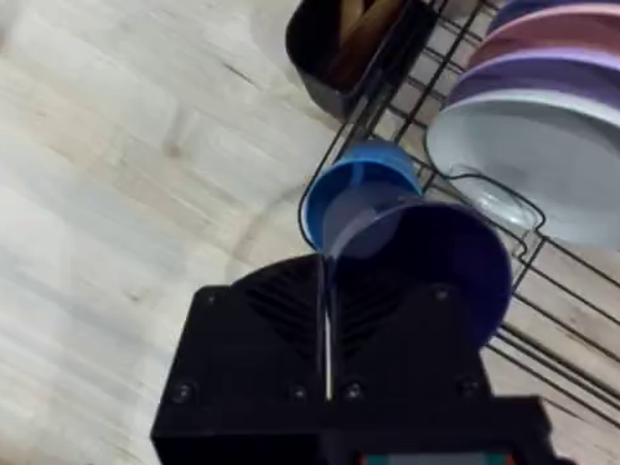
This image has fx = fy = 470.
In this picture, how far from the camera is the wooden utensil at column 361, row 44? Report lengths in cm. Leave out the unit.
30.1
